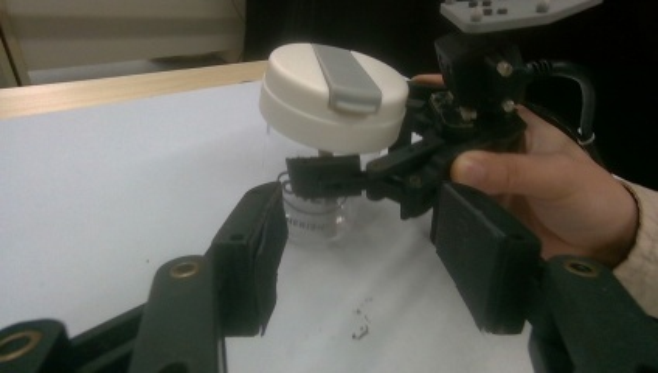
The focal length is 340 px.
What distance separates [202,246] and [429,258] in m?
0.160

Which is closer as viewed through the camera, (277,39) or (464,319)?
(464,319)

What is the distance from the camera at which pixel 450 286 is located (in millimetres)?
234

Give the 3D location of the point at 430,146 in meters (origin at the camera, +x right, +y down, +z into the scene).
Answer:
(0.053, -0.021, 0.176)

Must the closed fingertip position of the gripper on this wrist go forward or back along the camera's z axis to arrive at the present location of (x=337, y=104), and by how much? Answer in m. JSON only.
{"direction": "forward", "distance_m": 0.042}

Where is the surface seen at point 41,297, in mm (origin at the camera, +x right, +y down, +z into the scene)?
(-146, 56, 170)

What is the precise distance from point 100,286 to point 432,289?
20.0 centimetres

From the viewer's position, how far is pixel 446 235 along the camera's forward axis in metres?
0.094

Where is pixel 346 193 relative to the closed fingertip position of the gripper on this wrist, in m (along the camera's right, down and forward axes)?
(0.000, -0.004, 0.065)

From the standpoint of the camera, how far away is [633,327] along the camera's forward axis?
0.052m

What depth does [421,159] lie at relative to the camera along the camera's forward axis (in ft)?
0.568

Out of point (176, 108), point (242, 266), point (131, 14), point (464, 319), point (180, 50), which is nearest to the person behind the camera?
point (242, 266)

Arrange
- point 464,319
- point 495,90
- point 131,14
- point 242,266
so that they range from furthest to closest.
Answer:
point 131,14
point 464,319
point 495,90
point 242,266

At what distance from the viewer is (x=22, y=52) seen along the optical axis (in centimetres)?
114.2

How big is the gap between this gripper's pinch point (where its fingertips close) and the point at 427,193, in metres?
0.063

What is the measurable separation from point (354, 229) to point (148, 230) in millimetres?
142

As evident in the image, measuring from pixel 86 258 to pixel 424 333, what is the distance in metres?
0.202

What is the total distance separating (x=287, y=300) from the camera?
19.8cm

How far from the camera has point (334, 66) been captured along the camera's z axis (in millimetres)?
179

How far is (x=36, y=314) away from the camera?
163 mm

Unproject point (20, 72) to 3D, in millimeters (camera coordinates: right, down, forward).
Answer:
(-1057, -393, 1149)

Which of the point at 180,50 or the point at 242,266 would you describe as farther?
the point at 180,50

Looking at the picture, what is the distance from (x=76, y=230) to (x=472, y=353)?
0.249 m

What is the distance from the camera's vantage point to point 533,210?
19.2 cm

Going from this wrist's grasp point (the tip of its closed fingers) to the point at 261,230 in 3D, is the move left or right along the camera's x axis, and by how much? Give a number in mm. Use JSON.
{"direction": "left", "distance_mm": 26}

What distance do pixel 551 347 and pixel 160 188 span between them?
250mm
